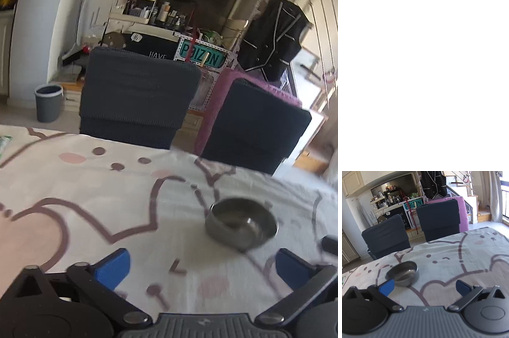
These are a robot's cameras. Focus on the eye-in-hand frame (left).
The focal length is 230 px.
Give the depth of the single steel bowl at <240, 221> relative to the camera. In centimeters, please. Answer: 38.3 cm
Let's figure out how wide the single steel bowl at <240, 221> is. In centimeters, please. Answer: 10.6 cm
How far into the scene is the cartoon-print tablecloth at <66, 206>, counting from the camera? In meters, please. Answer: 0.289 m
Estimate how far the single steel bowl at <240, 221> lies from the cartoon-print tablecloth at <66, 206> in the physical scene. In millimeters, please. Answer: 277 mm
